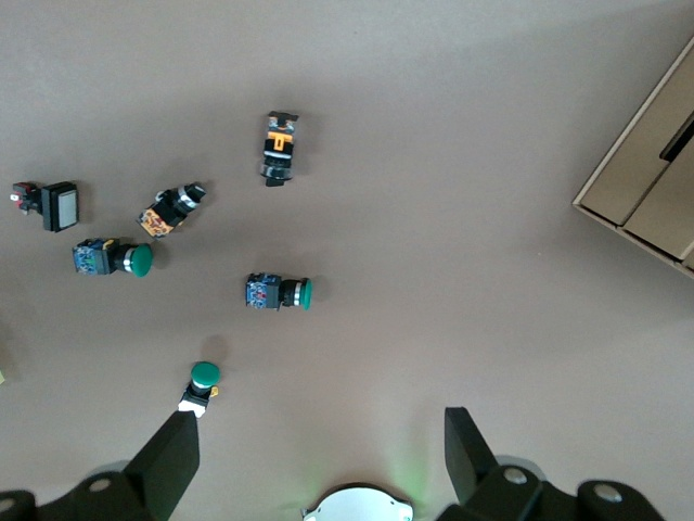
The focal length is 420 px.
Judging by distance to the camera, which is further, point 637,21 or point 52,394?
point 52,394

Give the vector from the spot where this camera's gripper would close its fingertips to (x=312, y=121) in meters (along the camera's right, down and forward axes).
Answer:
(-0.029, -0.211, 0.285)

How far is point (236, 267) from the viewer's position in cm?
52.1

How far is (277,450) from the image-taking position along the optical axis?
0.662 meters

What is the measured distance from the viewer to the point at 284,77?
430 mm

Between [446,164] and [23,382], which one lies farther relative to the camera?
[23,382]

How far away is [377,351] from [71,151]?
441 mm

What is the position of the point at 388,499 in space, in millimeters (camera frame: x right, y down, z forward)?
(65, 397, 696)

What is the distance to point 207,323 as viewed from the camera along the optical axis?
55.6 cm

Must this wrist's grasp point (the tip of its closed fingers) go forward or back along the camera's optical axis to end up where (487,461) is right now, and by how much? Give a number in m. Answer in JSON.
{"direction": "back", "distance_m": 0.050}

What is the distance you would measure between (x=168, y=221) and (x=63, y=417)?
390 millimetres

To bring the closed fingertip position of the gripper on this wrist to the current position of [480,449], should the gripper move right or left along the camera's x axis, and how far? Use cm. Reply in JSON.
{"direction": "right", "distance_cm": 4.8}

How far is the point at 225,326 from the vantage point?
1.829 feet

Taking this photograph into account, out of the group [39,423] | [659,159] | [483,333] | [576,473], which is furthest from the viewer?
[576,473]

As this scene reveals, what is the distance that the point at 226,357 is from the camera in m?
0.580

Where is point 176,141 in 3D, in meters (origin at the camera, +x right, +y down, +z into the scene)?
(-0.189, -0.131, 0.454)

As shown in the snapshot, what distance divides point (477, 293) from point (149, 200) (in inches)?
16.47

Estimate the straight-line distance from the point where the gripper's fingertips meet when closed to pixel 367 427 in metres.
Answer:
0.519

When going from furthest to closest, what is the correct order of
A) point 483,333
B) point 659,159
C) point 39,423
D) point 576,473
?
point 576,473 → point 39,423 → point 483,333 → point 659,159

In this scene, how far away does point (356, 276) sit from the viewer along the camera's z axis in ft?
1.743

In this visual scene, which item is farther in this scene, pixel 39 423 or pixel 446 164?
pixel 39 423

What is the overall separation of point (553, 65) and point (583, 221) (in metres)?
0.187

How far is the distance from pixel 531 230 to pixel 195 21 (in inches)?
17.08

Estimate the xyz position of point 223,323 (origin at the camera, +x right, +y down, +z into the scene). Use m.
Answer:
(-0.167, 0.082, 0.557)

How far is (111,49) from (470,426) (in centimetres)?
47.5

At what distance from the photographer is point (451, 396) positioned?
62.2cm

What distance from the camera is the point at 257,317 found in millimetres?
553
